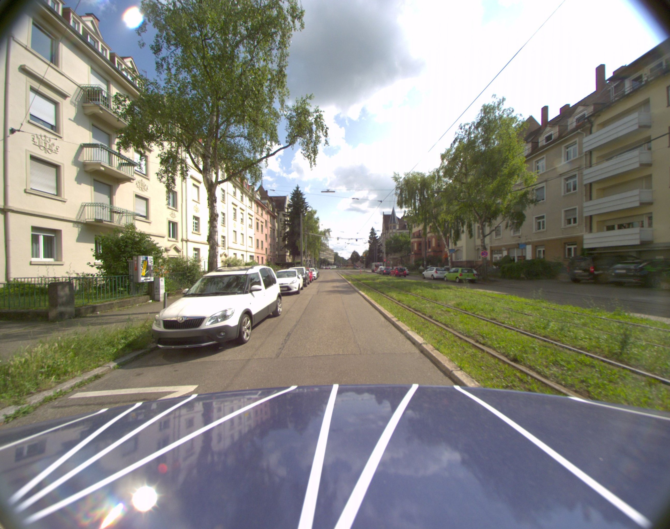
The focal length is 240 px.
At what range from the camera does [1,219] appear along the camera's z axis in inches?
381

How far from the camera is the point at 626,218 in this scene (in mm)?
18902

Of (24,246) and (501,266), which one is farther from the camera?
(501,266)

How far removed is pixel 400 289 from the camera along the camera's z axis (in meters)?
15.2

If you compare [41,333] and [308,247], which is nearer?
[41,333]

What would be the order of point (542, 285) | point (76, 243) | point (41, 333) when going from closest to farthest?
point (41, 333), point (76, 243), point (542, 285)

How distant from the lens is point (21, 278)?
1029cm

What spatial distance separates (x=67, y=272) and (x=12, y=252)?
87.7 inches

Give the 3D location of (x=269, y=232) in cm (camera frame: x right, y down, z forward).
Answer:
(-1476, -776, 5243)

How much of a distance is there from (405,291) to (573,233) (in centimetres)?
2138

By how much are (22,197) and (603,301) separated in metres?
27.0

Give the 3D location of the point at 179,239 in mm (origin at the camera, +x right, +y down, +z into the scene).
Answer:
(-14144, -2491, 21260)

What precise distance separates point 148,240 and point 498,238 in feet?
126

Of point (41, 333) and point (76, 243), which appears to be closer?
point (41, 333)

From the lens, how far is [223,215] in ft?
101

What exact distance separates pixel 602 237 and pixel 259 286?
27460 mm

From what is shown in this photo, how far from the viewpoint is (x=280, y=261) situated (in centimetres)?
6185

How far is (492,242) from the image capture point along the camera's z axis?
34062mm

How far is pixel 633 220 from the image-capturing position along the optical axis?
18.6m

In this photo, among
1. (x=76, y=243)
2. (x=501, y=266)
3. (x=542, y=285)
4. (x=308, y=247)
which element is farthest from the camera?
(x=308, y=247)

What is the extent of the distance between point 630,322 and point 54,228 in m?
22.5

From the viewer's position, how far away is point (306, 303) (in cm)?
1055

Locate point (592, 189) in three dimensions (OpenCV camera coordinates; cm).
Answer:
(2285, -690, 2102)
